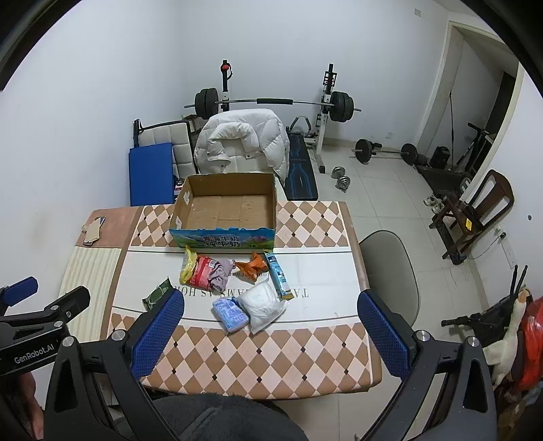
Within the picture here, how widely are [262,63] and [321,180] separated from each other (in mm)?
1319

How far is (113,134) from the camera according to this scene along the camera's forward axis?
825 mm

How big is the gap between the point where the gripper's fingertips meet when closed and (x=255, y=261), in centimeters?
45.9

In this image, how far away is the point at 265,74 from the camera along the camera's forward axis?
5.378 ft

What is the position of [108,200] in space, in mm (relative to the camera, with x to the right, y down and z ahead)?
(-876, -161, 879)

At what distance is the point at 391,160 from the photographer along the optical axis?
2304 mm

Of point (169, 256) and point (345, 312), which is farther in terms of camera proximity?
point (169, 256)

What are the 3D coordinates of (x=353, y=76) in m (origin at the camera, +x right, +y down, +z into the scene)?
(0.870, -1.608, 1.629)

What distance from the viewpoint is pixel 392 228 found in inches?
63.78

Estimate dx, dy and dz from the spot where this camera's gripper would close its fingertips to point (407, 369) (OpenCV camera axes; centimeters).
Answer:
(5.5, 2.1, -7.2)

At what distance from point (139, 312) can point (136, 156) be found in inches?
38.16

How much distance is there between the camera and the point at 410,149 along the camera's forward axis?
2169 mm

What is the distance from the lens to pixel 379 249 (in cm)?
61.4

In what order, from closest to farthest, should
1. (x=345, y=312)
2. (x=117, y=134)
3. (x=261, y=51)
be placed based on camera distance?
(x=345, y=312) → (x=117, y=134) → (x=261, y=51)

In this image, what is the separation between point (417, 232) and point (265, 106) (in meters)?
1.945

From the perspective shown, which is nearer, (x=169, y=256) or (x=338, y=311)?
(x=338, y=311)

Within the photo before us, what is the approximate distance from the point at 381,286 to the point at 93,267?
103.2cm

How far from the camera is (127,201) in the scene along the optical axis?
3.508ft

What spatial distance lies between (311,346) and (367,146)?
218.4cm

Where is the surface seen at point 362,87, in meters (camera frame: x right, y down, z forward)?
(1.008, -1.548, 1.718)

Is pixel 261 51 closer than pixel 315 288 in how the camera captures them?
No

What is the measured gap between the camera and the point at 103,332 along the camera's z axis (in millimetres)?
454

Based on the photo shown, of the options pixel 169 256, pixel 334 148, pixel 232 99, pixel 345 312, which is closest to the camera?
pixel 345 312

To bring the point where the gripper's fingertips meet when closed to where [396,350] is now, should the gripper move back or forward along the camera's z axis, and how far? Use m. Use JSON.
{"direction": "back", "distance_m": 0.060}

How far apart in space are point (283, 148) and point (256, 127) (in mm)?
216

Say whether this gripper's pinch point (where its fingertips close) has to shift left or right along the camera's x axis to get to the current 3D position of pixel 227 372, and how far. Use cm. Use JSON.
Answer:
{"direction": "left", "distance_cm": 11.0}

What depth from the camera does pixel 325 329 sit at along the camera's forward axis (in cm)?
51.8
